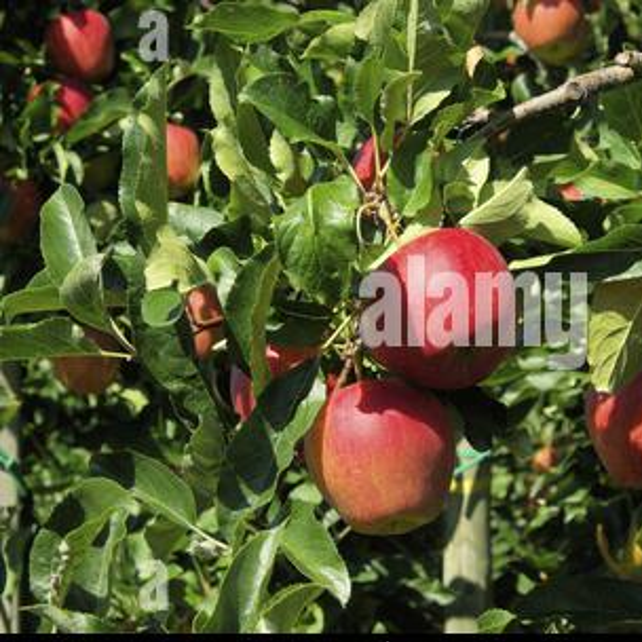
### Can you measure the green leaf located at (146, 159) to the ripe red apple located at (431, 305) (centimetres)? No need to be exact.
17cm.

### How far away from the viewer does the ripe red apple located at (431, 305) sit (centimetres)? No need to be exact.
112cm.

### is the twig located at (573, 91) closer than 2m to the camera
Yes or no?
Yes.

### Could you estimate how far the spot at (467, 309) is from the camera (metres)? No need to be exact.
1.12m.

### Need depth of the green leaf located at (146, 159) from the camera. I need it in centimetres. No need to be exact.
118cm.

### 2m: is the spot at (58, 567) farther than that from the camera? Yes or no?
No.

